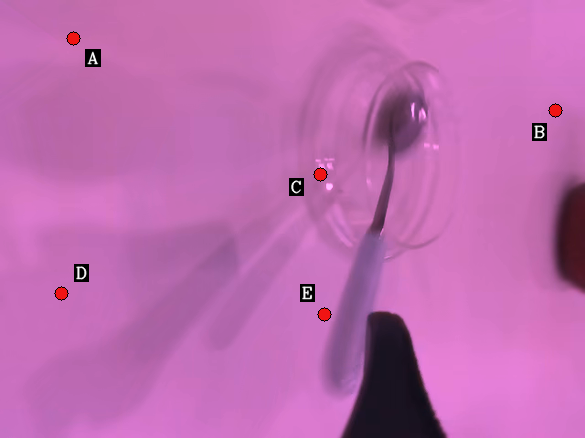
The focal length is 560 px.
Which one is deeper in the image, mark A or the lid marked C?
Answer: The farther one is the lid marked C.
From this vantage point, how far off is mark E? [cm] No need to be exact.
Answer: That's 23 centimeters.
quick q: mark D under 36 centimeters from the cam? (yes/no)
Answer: Yes
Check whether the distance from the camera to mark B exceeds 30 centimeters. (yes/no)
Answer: Yes
